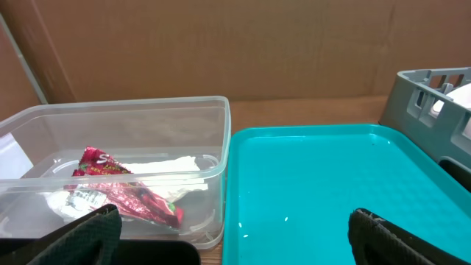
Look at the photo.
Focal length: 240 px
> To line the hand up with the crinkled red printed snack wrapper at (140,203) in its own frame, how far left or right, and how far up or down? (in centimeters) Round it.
left 10 centimeters and down 11 centimeters
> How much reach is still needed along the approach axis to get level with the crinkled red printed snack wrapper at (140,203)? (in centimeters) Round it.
13 centimeters
